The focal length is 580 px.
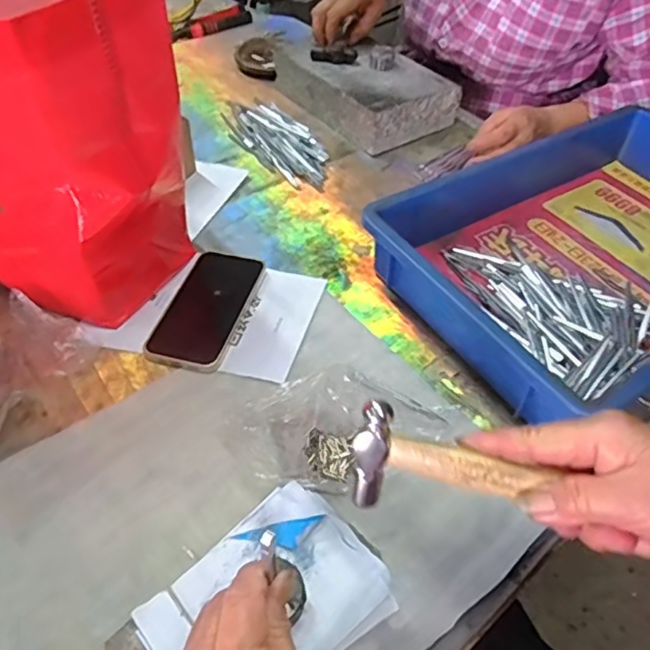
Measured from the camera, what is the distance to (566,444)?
28.7 centimetres

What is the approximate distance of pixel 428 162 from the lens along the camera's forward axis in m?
0.755

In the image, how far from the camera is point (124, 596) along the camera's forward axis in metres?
0.393

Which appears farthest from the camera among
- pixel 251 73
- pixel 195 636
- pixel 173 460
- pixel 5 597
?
pixel 251 73

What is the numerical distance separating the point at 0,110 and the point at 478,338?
0.388m

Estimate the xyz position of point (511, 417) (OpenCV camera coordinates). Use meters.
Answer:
(0.159, 0.079, 0.495)

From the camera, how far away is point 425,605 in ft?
1.275

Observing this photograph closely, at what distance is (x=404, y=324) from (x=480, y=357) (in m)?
0.091

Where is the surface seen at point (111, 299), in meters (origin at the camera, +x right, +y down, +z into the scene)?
(-0.197, -0.024, 0.534)

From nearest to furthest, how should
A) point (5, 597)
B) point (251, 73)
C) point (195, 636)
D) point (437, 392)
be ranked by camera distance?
1. point (195, 636)
2. point (5, 597)
3. point (437, 392)
4. point (251, 73)

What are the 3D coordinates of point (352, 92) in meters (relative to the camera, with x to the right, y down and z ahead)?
(0.035, -0.297, 0.741)

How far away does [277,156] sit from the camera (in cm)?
73.3

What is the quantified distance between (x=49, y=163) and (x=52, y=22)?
0.101 metres

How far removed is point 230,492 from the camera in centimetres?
44.4

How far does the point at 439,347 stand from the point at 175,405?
0.805 feet

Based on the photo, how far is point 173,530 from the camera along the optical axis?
422 mm

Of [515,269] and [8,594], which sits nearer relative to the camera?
[8,594]

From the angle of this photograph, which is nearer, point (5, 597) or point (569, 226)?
point (5, 597)

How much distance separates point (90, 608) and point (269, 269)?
0.346 meters

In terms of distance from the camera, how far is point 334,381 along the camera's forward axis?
472 mm

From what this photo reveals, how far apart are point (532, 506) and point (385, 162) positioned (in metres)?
0.554

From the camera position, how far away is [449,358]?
539mm

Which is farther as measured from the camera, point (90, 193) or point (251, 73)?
point (251, 73)
